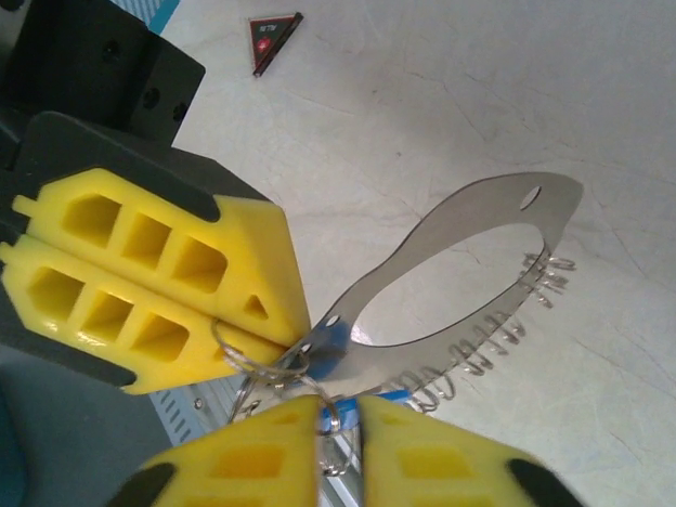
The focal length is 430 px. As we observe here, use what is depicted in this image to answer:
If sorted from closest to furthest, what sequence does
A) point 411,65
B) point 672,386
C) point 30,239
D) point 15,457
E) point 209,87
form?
point 30,239 < point 672,386 < point 411,65 < point 209,87 < point 15,457

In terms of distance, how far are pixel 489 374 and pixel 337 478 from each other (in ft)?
0.43

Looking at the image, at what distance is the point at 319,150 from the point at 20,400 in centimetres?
50.7

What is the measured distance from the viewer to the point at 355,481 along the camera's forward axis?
0.29 m

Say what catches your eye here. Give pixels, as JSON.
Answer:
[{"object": "cocktail strainer", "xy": [473, 205]}]

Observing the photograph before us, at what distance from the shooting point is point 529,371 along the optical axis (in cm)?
25.0

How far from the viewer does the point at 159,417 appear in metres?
0.40

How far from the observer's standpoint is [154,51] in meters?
0.12

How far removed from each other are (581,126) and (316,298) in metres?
0.21

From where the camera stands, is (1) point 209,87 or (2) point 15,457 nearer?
(1) point 209,87

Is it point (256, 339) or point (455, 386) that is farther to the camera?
point (455, 386)

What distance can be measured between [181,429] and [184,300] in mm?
344

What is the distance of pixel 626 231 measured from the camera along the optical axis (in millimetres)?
237

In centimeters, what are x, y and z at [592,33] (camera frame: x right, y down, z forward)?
(15.7, -13.7, 26.4)

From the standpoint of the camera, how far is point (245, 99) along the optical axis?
1.366 feet

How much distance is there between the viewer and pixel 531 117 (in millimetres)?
274

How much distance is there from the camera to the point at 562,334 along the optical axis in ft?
0.80

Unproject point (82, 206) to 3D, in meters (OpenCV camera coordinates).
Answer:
(-0.054, -0.010, 0.089)
